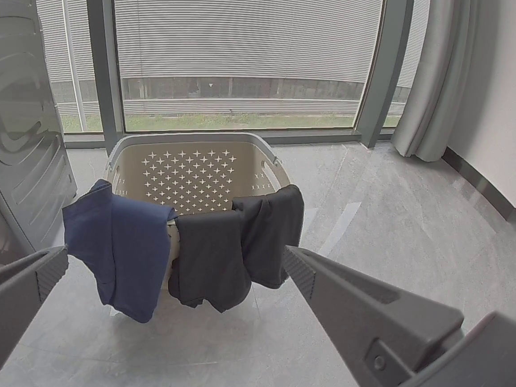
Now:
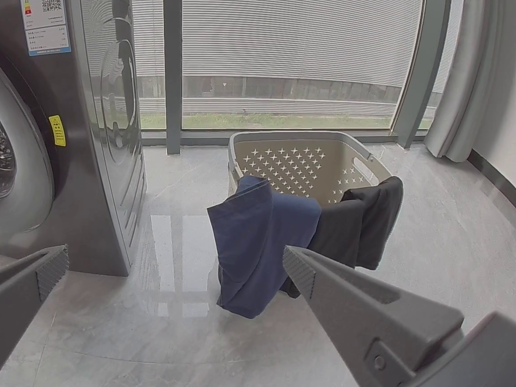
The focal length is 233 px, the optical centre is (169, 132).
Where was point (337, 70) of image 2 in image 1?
[286, 68]
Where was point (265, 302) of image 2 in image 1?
[149, 308]
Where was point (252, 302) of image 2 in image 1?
[131, 306]
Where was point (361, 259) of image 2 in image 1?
[255, 275]
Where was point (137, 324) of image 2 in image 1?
[40, 314]
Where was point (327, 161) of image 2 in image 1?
[240, 164]
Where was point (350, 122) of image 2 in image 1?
[306, 121]
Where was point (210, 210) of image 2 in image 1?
[64, 210]
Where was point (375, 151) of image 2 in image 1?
[333, 151]
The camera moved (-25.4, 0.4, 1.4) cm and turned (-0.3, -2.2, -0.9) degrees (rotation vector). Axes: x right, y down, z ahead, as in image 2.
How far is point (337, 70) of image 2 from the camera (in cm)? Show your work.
Match in image 1: (286, 68)
Lens distortion: too large to triangulate
Depth ≈ 105.4 cm
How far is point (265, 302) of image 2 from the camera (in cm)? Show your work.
Match in image 1: (149, 308)
Lens distortion: too large to triangulate
Depth ≈ 42.5 cm
